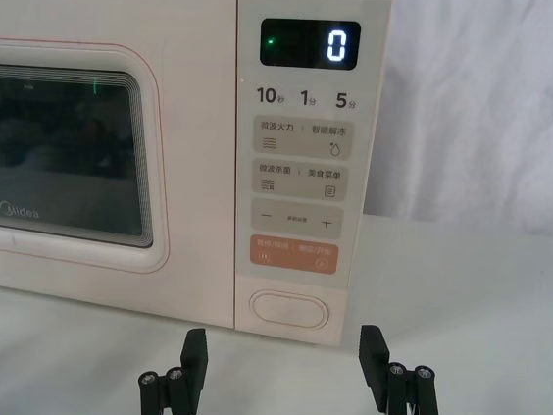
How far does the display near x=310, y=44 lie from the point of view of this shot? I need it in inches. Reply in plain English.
Looks like 8.2 inches.

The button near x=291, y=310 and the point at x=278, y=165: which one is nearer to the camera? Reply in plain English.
The point at x=278, y=165, by the look of it.

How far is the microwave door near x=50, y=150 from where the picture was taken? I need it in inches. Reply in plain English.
Looks like 10.7 inches.

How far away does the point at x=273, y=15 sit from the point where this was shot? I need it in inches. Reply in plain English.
8.1 inches or so.

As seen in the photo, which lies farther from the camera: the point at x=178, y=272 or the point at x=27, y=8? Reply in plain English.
Probably the point at x=178, y=272.

